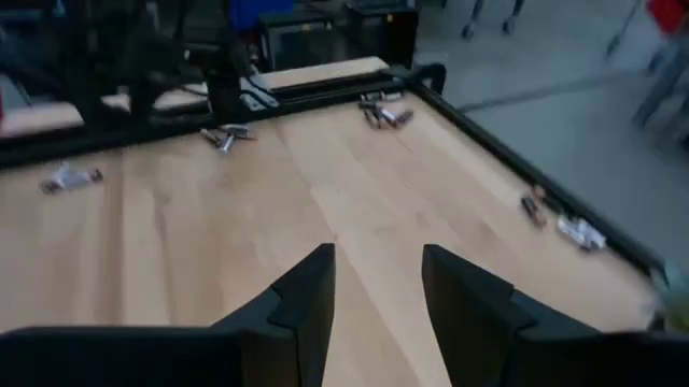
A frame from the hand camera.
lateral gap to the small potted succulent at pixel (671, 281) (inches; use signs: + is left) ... -10.3
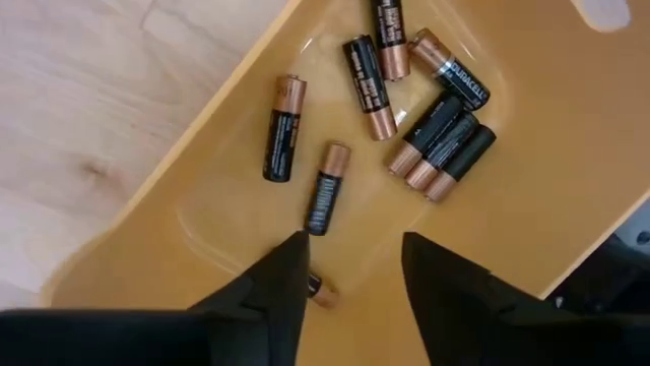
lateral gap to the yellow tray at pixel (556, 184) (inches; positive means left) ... -3.5
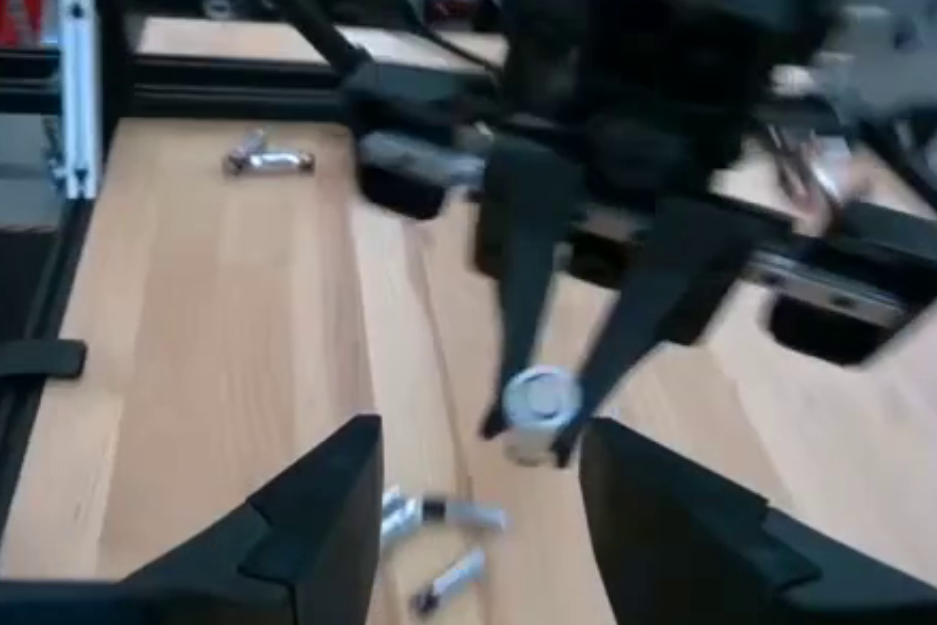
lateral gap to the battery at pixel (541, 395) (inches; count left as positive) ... -0.6
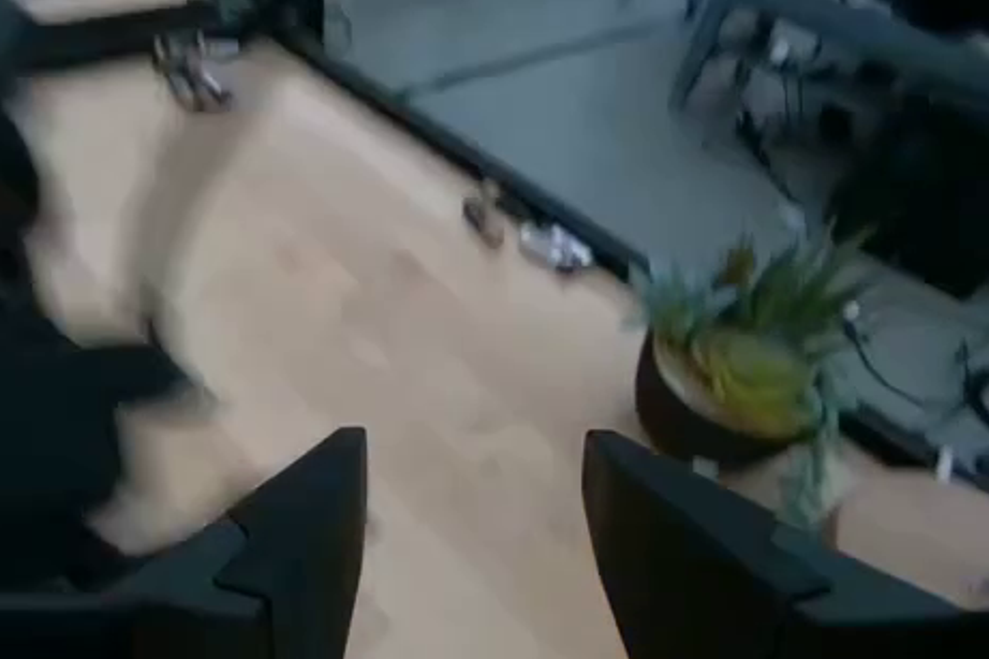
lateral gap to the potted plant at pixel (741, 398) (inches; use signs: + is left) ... -6.0
